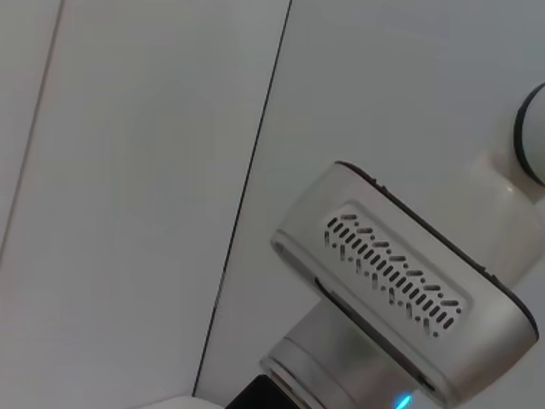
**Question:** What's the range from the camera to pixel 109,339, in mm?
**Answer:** That's 776 mm.

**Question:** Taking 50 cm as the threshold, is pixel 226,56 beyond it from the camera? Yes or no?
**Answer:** yes

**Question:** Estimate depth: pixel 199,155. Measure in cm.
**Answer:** The depth is 84.2 cm.

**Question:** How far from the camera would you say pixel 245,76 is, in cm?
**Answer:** I'd say 88.7 cm.

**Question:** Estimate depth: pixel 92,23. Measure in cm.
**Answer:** Roughly 65.6 cm.

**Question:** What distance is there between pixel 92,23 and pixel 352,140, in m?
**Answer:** Best guess: 0.354 m.

